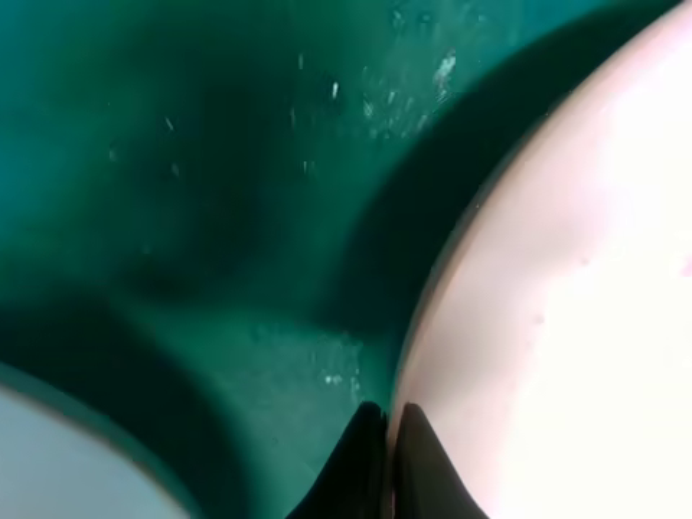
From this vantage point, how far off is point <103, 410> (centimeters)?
Depth: 10.7 cm.
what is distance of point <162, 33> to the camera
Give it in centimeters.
Somewhere near 8.4 cm.
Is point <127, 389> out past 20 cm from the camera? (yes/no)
No
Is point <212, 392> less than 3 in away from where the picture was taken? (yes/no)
No
